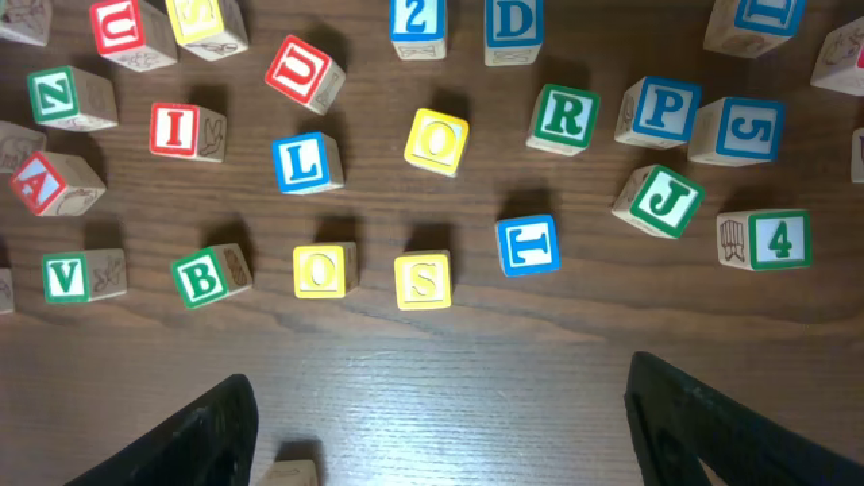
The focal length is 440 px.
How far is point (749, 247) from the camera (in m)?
0.227
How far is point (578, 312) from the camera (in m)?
0.267
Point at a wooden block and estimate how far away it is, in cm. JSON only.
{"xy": [56, 182], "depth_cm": 26.2}
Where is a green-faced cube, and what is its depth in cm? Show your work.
Position in the image: (564, 107)
Opposite edges: (534, 114), (593, 127)
Apparent span = √((593 − 534)² + (127 − 114)²) = 60 px
Real span ≈ 3.2 cm
Depth = focal length × real span ÷ apparent span = 440 × 3.2 ÷ 60 = 23.5 cm
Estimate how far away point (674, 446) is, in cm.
8.1
